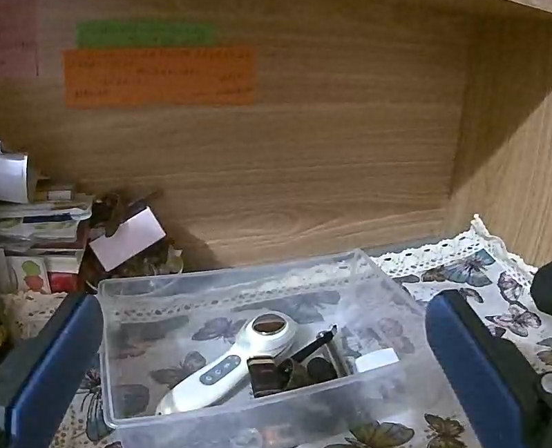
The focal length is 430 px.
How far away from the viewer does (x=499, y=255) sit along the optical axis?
51.4 centimetres

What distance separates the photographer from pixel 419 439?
298mm

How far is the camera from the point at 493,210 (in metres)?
0.527

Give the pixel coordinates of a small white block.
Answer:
(377, 362)

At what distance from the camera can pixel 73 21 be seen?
13.84 inches

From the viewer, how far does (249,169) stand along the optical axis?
49.2 cm

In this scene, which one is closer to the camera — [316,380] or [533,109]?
[316,380]

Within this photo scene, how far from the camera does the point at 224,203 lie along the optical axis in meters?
0.499

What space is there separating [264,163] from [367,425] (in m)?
0.312

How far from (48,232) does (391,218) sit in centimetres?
45.3

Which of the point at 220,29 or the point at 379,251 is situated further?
the point at 379,251

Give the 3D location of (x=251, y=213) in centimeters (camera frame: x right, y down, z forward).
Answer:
(-3.0, -1.3, 51.8)

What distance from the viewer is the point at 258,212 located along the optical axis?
519mm

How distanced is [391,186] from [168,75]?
33.2 cm

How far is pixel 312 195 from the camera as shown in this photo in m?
0.538

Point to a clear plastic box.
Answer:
(196, 436)

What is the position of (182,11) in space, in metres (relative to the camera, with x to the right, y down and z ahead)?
(-0.095, -0.215, 0.386)

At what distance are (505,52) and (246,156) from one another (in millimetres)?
362

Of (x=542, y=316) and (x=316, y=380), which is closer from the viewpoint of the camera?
(x=316, y=380)
